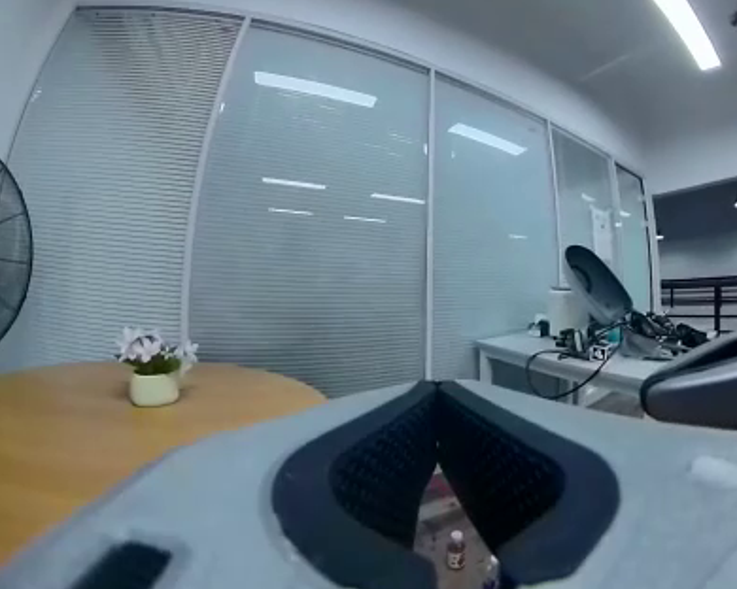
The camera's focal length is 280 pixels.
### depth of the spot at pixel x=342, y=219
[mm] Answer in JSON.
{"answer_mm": 1318}

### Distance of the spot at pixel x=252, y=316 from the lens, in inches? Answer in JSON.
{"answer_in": 48.5}

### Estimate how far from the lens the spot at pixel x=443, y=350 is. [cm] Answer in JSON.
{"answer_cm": 150.7}

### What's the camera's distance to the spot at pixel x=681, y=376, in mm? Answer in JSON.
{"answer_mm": 97}

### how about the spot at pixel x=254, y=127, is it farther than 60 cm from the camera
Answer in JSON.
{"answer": true}

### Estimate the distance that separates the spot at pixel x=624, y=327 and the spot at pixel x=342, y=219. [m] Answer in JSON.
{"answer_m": 1.347}

